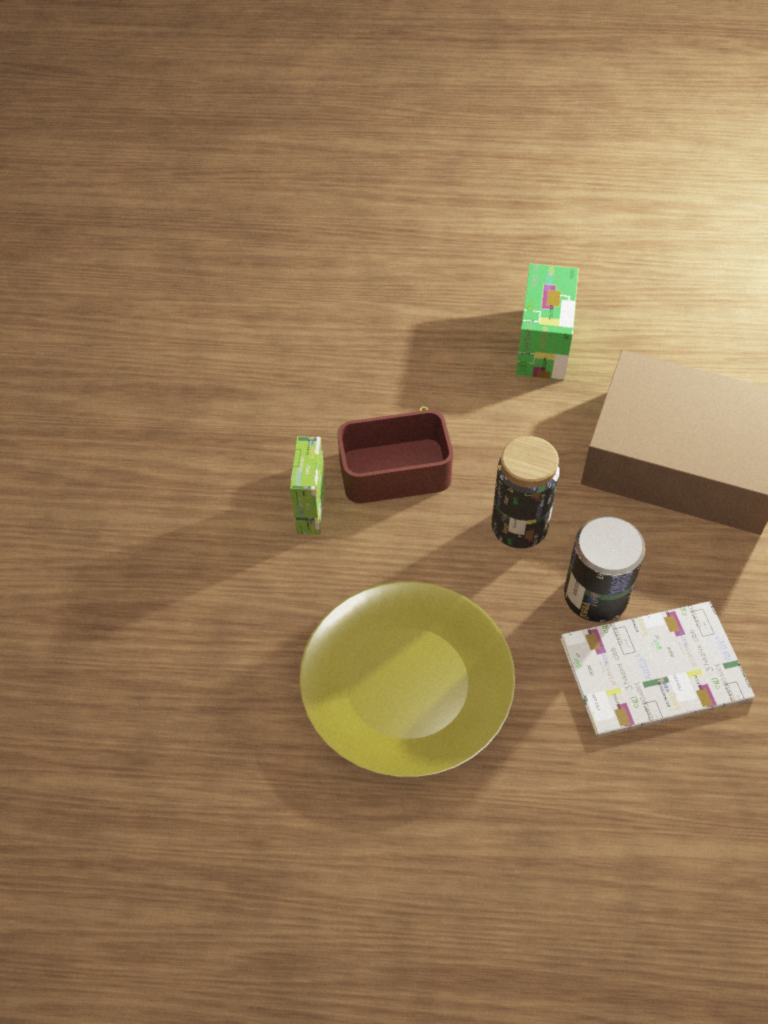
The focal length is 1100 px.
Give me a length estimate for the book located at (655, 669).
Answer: About 18 centimetres.
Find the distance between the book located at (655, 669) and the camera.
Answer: About 119 centimetres.
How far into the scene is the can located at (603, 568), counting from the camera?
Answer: About 115 centimetres.
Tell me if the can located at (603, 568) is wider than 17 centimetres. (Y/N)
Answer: N.
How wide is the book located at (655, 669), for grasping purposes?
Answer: About 12 centimetres.
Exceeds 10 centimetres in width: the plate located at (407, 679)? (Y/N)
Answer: Y.
